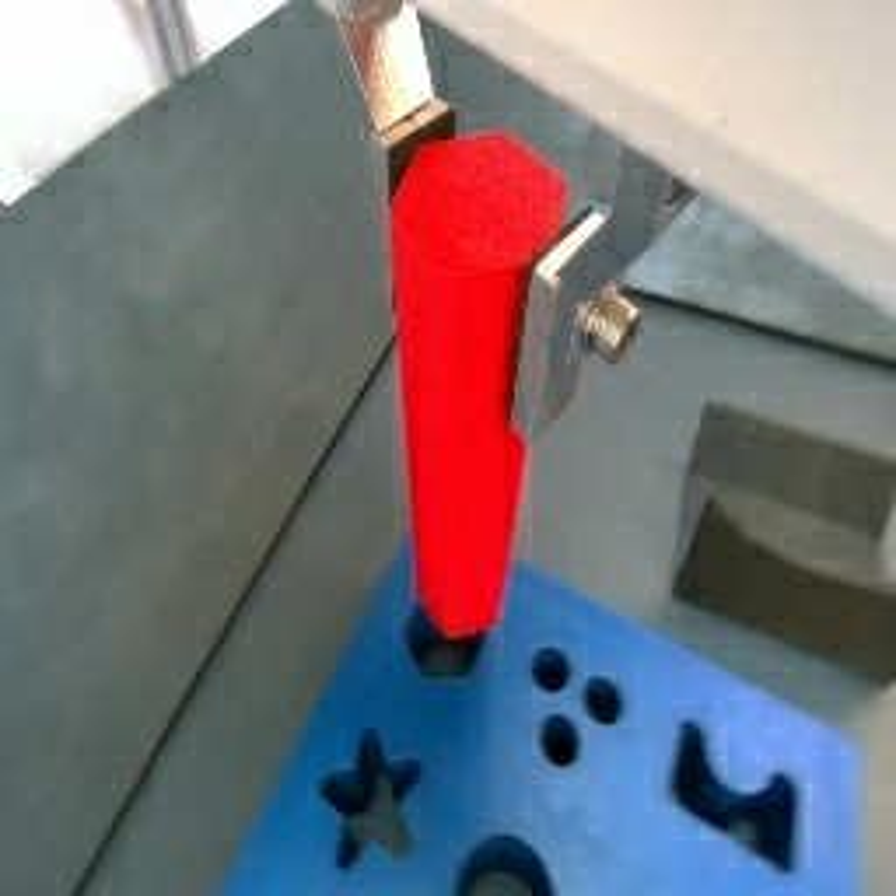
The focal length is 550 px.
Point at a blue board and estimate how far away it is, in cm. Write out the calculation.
Location: (572, 747)
Endpoints: (309, 722), (813, 722)
Apparent size = 813 - 309 = 504 px
Real size ≈ 23.4 cm
Distance = focal length × real size / apparent size = 550 × 23.4 / 504 = 25.5 cm
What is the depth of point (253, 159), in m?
0.40
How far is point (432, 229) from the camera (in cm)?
12.0
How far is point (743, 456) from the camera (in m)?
0.37
